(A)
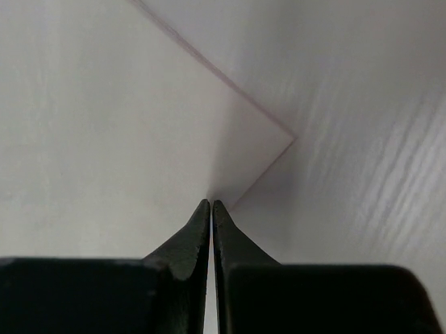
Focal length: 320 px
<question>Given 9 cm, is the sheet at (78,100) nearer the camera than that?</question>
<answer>No.</answer>
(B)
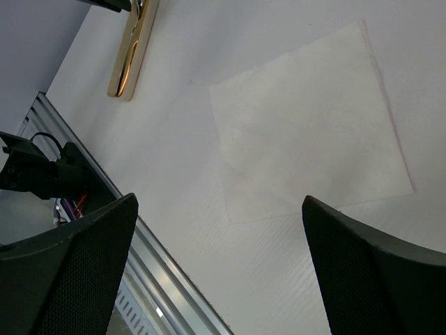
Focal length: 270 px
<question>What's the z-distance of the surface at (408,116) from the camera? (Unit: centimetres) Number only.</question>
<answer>26.4</answer>
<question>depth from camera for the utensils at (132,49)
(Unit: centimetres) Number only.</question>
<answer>47.7</answer>
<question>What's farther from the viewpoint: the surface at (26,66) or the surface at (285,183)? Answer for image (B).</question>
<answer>surface at (26,66)</answer>
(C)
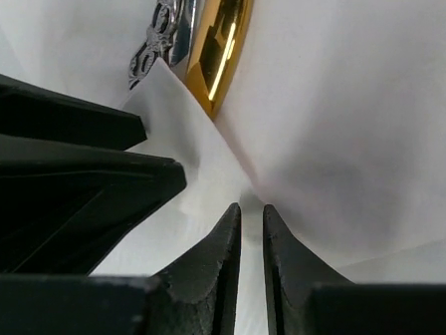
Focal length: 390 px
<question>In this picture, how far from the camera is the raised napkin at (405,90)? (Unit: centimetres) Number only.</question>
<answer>12.0</answer>
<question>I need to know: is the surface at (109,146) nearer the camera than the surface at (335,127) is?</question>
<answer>No.</answer>
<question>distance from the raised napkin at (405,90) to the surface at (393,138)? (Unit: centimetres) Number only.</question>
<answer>1.6</answer>
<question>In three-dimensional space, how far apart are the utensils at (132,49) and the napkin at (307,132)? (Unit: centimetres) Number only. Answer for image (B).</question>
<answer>34.8</answer>
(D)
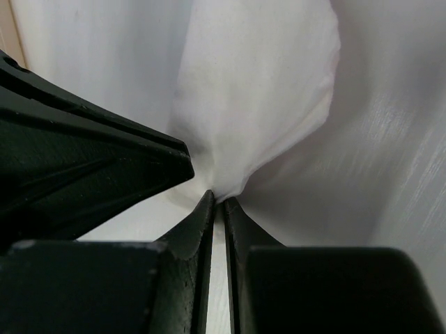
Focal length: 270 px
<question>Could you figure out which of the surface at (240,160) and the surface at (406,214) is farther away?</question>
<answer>surface at (240,160)</answer>
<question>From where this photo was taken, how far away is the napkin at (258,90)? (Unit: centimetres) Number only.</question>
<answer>12.4</answer>
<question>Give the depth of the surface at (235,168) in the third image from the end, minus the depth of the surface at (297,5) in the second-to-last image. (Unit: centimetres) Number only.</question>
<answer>22.1</answer>
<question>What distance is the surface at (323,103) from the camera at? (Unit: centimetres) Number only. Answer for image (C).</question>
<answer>13.4</answer>
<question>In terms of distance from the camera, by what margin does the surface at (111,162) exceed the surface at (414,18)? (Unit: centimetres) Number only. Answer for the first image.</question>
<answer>5.0</answer>
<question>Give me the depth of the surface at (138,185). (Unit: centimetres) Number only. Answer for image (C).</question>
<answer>13.3</answer>
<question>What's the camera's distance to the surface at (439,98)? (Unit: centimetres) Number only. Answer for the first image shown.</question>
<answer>11.4</answer>
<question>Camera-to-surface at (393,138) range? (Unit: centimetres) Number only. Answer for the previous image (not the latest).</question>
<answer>12.4</answer>
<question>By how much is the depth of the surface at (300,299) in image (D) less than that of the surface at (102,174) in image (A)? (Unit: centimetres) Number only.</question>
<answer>13.2</answer>
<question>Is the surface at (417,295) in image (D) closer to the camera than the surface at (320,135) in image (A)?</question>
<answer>Yes.</answer>
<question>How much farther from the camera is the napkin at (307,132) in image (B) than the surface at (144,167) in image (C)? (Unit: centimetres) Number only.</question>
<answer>18.1</answer>
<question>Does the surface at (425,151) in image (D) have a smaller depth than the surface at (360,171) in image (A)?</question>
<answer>Yes.</answer>
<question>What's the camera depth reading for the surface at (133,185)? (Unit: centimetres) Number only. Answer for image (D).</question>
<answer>11.6</answer>
